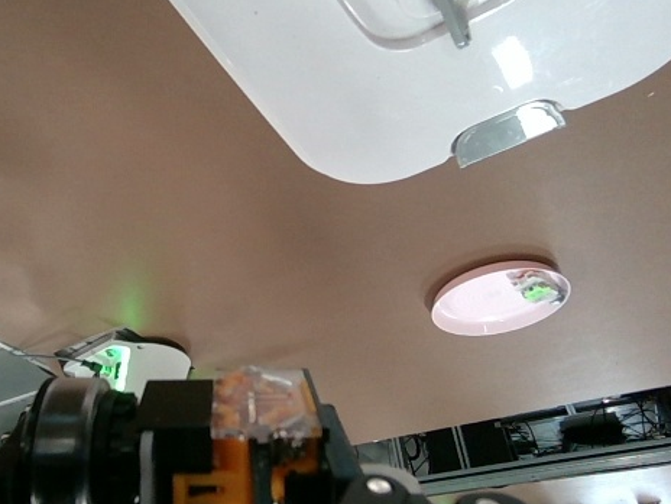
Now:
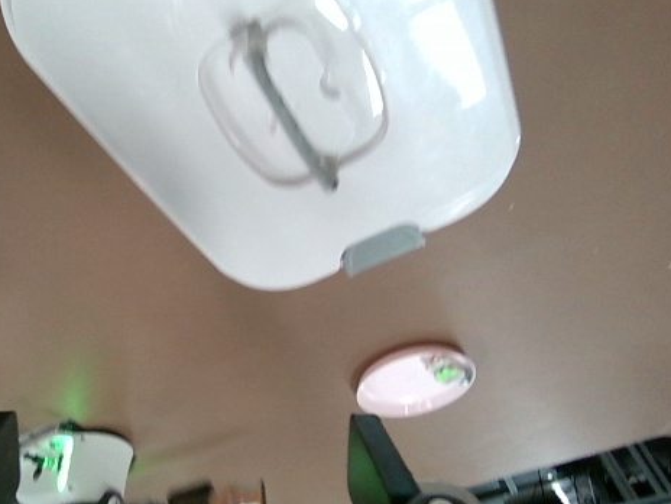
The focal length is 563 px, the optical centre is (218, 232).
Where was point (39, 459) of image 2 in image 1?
[97, 366]
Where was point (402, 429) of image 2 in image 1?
[477, 349]
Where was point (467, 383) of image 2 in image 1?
[559, 302]
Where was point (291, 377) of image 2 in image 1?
[361, 291]
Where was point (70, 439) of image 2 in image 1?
[127, 348]
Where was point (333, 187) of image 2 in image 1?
[461, 43]
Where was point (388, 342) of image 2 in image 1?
[473, 255]
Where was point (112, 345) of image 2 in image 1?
[169, 252]
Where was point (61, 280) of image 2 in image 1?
[114, 179]
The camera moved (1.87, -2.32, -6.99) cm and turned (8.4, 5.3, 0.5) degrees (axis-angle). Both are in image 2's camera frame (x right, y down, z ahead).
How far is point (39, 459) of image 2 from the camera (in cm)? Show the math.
Match in image 1: (97, 366)
Lens distortion: small
Corrected for the turn = (97, 366) rotated by (-8.4, -5.3, -0.5) degrees = (35, 463)
Parallax in x = 35 - 39 = -4 px, too small to triangulate
Estimated depth ~ 88.3 cm
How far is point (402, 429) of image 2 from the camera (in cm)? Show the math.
Match in image 1: (477, 349)
Lens distortion: small
Corrected for the turn = (477, 349) rotated by (-8.4, -5.3, -0.5) degrees = (427, 430)
Parallax in x = 427 - 402 = 25 px
Pixels from centre = 427 - 218 = 209 px
Depth = (focal length * move right - pixels from centre * move ahead) / parallax = (563 * 1.87 - 209 * (-6.99)) / 25 = (1052.81 - (-1460.91)) / 25 = 2513.72 / 25 = 100.5 cm
